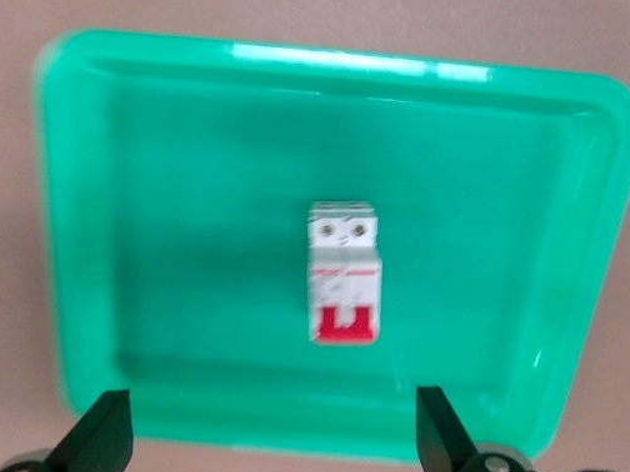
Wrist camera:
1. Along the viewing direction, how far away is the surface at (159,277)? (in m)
The depth is 0.325m.
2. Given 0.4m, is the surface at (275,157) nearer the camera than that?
yes
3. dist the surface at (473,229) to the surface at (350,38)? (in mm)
roughly 141mm
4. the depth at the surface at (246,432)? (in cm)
Roughly 34.1cm.
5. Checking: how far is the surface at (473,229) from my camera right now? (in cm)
That's 31.1cm.
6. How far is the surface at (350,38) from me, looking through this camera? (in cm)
The depth is 27.4cm.
